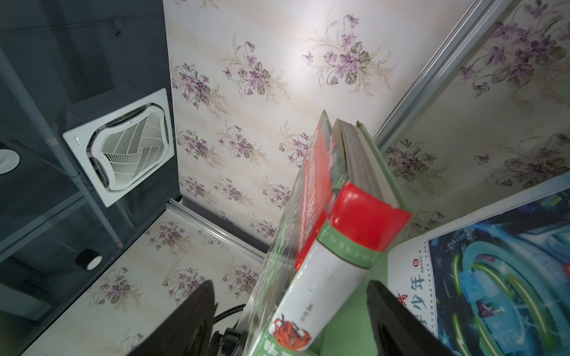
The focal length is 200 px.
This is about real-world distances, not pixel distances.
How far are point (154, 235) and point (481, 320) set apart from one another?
0.972 metres

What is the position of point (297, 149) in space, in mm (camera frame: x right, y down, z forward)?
(29, -71, 559)

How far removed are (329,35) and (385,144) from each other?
21.9cm

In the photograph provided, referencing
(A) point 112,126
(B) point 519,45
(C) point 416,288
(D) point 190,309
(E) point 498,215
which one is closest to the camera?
(D) point 190,309

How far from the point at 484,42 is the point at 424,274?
0.341 meters

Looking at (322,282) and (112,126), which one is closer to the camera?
(322,282)

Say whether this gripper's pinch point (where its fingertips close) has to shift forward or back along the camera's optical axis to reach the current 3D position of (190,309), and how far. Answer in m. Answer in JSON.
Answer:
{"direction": "back", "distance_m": 0.022}

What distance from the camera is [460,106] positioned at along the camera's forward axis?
0.367m

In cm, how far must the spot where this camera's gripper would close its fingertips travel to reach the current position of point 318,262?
2.3

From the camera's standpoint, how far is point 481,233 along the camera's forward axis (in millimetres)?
218

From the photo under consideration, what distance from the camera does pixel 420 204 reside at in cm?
50.5

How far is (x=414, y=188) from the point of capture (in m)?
0.488

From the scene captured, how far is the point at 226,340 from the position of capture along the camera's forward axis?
27.7cm

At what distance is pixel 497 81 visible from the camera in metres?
0.330

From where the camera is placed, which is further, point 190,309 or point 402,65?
point 402,65

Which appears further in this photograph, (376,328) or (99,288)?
(99,288)

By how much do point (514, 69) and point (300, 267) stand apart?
1.482 feet

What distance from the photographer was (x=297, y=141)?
0.541 metres

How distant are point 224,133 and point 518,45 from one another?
0.638 m

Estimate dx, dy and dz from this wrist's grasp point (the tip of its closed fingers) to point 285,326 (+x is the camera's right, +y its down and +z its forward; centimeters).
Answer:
(-0.2, 4.6, 4.3)

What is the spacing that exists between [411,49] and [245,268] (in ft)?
2.839

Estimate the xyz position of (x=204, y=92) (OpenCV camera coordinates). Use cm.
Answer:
(-23.1, -22.3, 56.2)

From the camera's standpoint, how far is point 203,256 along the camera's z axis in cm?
83.8

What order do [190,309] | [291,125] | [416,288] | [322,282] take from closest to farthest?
[190,309] < [322,282] < [416,288] < [291,125]

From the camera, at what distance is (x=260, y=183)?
70.4 cm

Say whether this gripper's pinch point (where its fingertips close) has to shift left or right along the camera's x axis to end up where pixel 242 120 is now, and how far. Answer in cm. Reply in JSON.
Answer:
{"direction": "left", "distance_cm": 12.9}

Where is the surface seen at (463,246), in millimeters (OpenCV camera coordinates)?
(203, 75, 229)
